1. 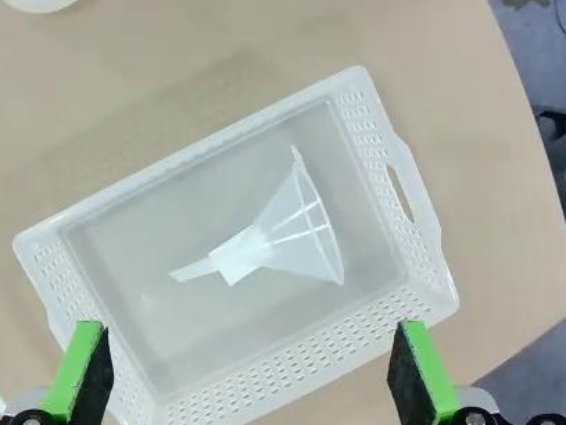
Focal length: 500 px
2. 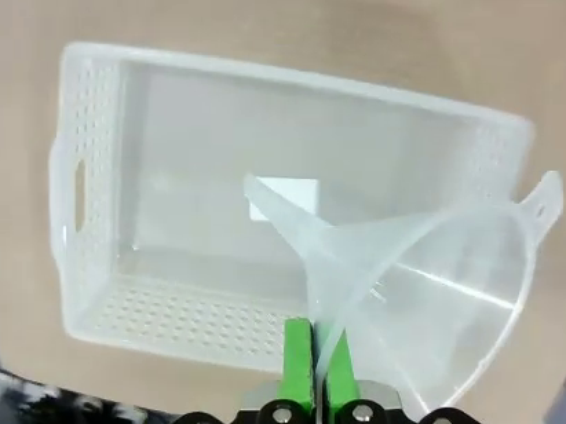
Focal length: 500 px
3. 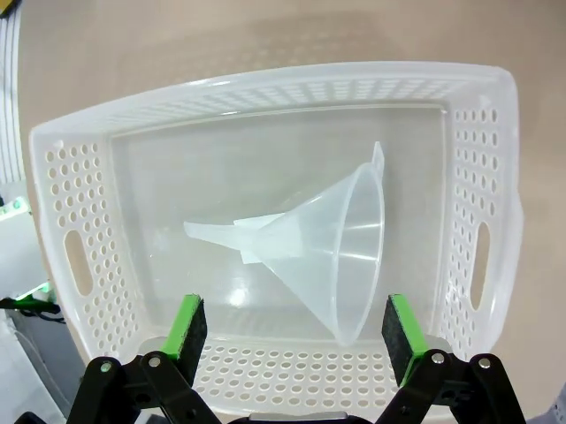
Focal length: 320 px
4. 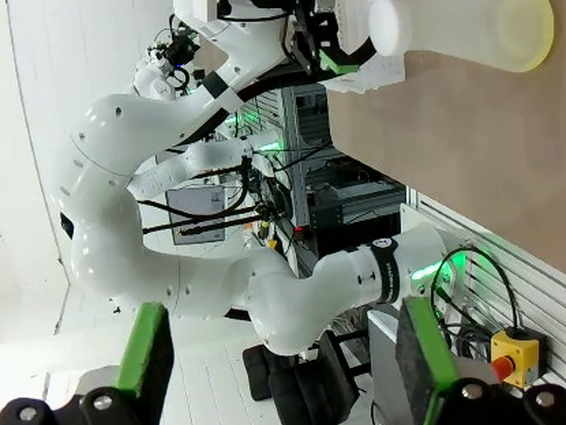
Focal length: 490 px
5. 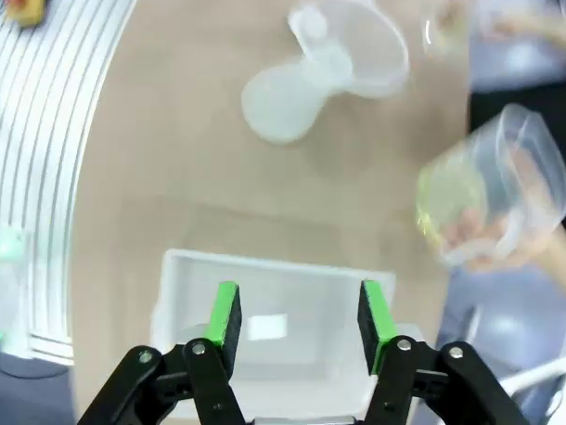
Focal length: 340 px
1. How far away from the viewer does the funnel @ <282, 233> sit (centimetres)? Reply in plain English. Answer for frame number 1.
The camera is 44 centimetres from the funnel @ <282, 233>.
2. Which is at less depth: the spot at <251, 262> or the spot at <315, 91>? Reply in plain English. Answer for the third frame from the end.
That would be the spot at <315, 91>.
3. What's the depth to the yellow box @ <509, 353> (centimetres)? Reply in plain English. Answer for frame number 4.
Around 69 centimetres.
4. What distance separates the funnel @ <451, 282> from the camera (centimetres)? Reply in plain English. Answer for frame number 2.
About 17 centimetres.
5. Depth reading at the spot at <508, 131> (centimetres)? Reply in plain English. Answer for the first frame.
Maybe 47 centimetres.
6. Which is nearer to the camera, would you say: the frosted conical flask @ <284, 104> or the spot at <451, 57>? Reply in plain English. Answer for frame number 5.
The frosted conical flask @ <284, 104> is in front.
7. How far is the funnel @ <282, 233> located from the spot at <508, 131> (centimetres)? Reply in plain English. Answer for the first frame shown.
Around 25 centimetres.
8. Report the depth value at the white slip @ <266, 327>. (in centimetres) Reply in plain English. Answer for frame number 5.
It's about 45 centimetres away.
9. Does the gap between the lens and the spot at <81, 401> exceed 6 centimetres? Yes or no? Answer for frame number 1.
Yes
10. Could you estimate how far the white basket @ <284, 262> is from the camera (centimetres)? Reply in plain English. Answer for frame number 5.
It's roughly 46 centimetres from the lens.
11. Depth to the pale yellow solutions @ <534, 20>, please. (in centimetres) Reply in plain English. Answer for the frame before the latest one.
Maybe 40 centimetres.
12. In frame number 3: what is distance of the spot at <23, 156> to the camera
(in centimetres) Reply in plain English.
26 centimetres, roughly.
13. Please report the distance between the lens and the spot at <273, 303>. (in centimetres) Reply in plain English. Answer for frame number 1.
Somewhere near 44 centimetres.
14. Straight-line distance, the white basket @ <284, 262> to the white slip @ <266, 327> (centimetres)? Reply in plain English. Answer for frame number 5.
roughly 10 centimetres
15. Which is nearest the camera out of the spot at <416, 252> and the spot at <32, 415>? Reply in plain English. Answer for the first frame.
The spot at <32, 415>, by the look of it.
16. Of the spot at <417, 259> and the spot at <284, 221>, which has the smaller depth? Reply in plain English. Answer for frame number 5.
The spot at <284, 221>, by the look of it.
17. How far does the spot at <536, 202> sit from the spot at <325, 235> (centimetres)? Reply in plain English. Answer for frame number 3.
Approximately 17 centimetres.
